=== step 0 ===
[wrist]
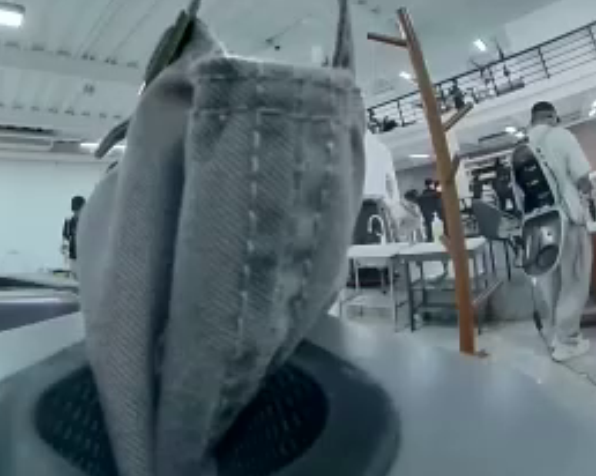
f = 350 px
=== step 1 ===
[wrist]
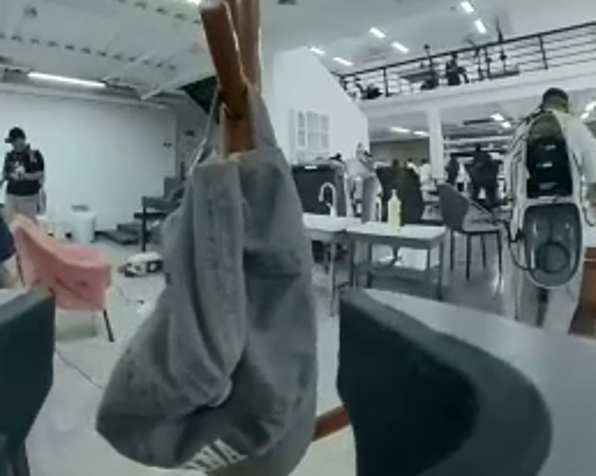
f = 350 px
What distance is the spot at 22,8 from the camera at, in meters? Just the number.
2.23
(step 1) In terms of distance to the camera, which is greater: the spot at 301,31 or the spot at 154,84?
spot at 154,84
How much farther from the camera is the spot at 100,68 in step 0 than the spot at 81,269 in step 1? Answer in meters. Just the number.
0.70
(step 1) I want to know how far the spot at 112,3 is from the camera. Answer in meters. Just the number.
2.43
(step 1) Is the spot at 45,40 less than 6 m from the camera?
Yep
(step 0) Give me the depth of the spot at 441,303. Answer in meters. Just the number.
3.64
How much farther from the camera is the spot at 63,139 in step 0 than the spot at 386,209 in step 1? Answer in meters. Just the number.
0.82
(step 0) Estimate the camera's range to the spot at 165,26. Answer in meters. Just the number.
2.36
